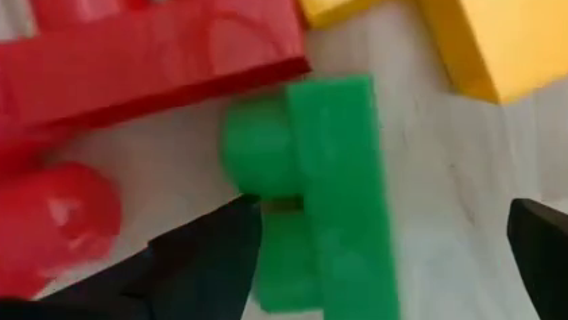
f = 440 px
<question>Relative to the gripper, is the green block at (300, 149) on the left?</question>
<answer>yes</answer>
